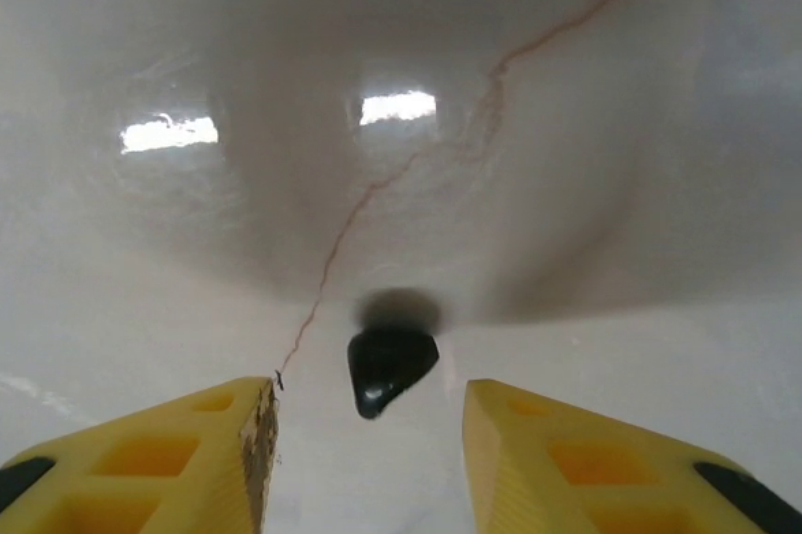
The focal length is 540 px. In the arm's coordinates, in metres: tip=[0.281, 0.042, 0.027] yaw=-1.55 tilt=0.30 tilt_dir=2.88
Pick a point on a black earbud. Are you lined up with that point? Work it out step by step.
Black earbud: at (391, 363)
Where the gripper would land: (370, 391)
Offset right in the image: about 0.003 m
Offset up in the image: about 0.004 m
Image right, in the arm's axes = (cos(yaw), sin(yaw)) = (cos(-1.55), sin(-1.55)) = (0.021, -1.000)
Image up, in the arm's axes = (-sin(yaw), cos(yaw)) = (1.000, 0.021)
Move = offset right * image right + offset up * image up = 0.003 * (0.021, -1.000) + 0.004 * (1.000, 0.021) = (0.004, -0.003) m
New position = tip + move = (0.281, 0.042) + (0.004, -0.003) = (0.285, 0.039) m
Length of the move = sqrt(0.004^2 + (-0.003)^2) = 0.005 m
Lined up (within 0.02 m)? 0.005 < 0.02, so yes
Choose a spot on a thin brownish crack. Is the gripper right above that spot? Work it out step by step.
Thin brownish crack: at (496, 101)
Where the gripper would land: (370, 391)
Offset right in the image: about 0.014 m
Offset up in the image: about 0.053 m
Image right, in the arm's axes = (cos(yaw), sin(yaw)) = (cos(-1.55), sin(-1.55)) = (0.021, -1.000)
Image up, in the arm's axes = (-sin(yaw), cos(yaw)) = (1.000, 0.021)
Move = offset right * image right + offset up * image up = 0.014 * (0.021, -1.000) + 0.053 * (1.000, 0.021) = (0.053, -0.013) m
New position = tip + move = (0.281, 0.042) + (0.053, -0.013) = (0.334, 0.029) m
Length of the move = sqrt(0.053^2 + (-0.013)^2) = 0.055 m
Lined up (within 0.02 m)? 0.055 >= 0.02, so no
